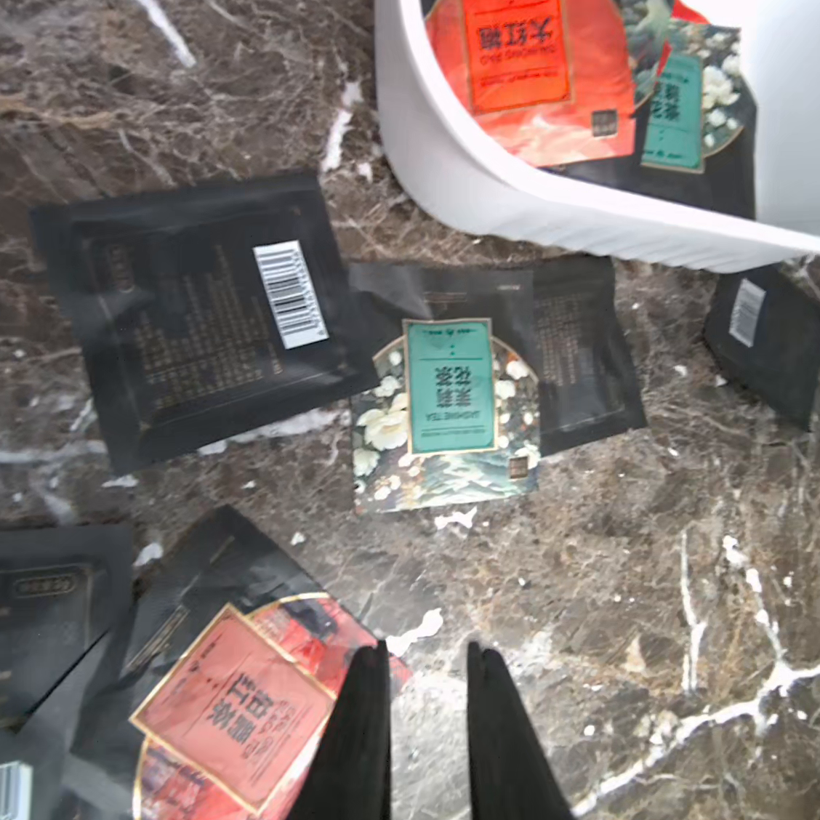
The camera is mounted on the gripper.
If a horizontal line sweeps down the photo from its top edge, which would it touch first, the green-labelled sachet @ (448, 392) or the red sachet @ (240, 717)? the green-labelled sachet
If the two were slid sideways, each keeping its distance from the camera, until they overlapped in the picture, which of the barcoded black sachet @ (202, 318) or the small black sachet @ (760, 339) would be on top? the barcoded black sachet
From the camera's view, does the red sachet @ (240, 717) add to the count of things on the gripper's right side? no
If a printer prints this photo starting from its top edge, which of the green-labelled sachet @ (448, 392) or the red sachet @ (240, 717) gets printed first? the green-labelled sachet
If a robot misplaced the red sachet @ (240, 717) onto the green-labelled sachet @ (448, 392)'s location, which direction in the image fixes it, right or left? left
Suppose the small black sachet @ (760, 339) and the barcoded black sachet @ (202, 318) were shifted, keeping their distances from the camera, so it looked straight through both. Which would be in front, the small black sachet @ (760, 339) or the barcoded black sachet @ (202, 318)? the barcoded black sachet
